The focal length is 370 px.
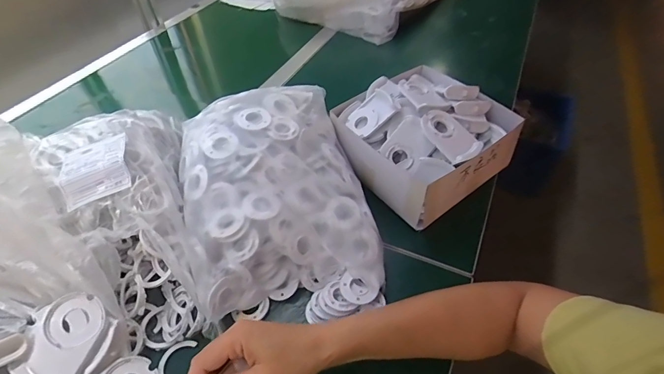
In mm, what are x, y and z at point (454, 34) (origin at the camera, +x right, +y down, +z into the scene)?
(330, -411, 992)

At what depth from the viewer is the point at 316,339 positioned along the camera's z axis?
32.8 centimetres

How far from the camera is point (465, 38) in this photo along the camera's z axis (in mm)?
936

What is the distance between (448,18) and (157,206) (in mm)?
947

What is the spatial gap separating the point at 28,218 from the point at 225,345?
0.263 metres

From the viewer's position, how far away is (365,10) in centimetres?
90.6

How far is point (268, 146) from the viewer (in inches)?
18.39

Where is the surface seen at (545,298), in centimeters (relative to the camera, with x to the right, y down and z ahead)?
(20.6, 10.8, 35.5)

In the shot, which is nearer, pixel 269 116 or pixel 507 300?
pixel 507 300

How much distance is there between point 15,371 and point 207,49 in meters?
2.436

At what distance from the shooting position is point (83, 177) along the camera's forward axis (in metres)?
0.419

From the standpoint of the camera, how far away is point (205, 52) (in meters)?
2.472

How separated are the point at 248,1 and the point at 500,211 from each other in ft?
4.459

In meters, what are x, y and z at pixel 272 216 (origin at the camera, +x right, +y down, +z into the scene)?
(-0.070, 0.035, 0.435)

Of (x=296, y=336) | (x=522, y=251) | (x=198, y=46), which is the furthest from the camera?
(x=198, y=46)

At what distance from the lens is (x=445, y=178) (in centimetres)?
45.2

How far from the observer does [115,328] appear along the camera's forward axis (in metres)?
0.375

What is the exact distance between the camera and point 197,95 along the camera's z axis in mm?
2584

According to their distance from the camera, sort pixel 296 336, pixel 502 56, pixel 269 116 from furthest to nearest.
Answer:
pixel 502 56
pixel 269 116
pixel 296 336

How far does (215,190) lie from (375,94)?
267mm

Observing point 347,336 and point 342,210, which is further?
point 342,210

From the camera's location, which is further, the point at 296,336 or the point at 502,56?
the point at 502,56

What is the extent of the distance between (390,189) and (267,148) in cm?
17.4
